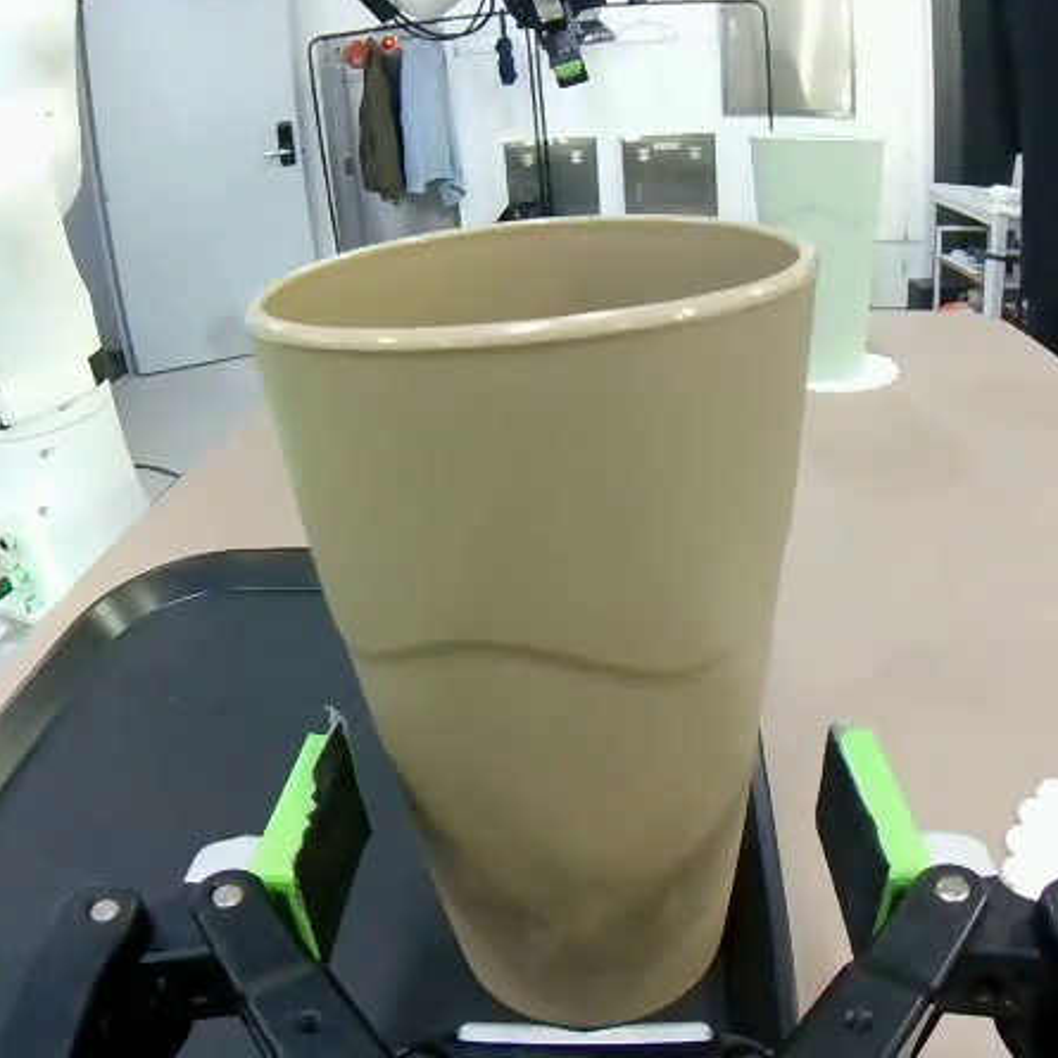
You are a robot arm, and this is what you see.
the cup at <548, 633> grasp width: 6.8 cm
